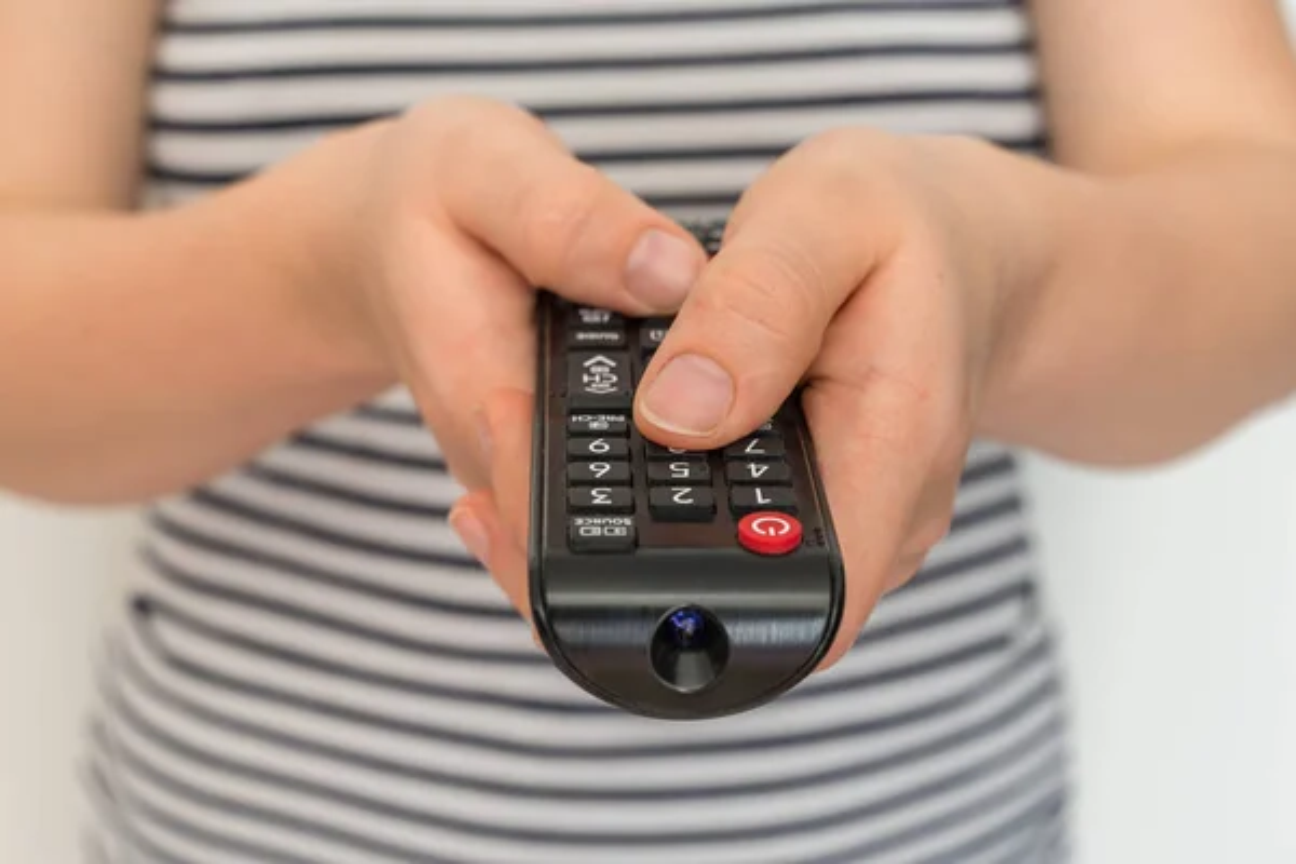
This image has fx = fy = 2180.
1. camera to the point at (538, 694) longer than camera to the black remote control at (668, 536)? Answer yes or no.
yes
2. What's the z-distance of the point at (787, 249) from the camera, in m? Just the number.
0.370
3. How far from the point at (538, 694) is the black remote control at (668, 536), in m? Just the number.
0.174
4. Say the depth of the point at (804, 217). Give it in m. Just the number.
0.377
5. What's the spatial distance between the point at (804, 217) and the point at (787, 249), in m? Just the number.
0.010
